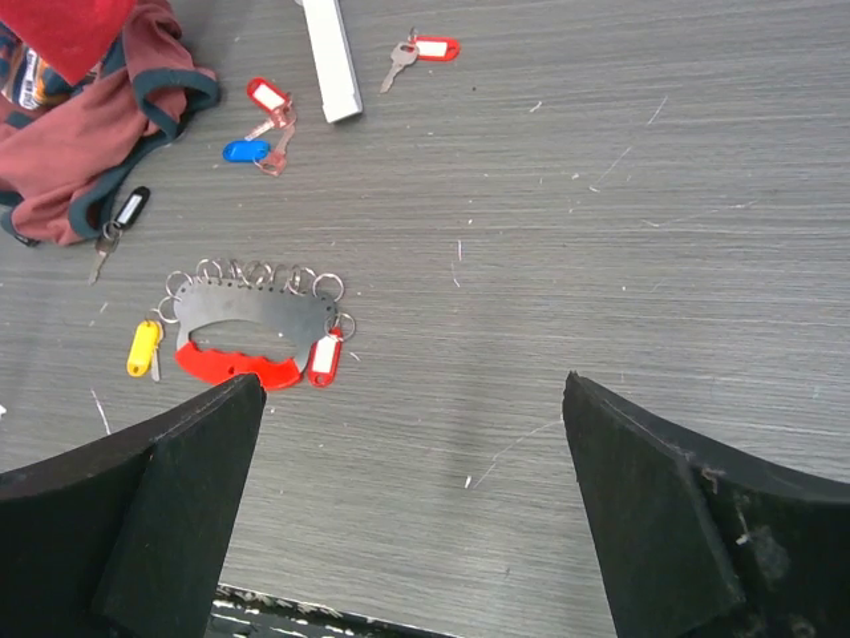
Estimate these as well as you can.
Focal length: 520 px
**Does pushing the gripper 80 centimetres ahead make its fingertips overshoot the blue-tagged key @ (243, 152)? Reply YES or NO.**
YES.

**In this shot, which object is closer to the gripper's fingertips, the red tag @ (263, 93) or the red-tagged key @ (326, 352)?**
red-tagged key

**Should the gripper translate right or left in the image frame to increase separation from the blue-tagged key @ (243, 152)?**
right

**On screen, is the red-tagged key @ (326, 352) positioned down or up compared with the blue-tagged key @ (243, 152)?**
down

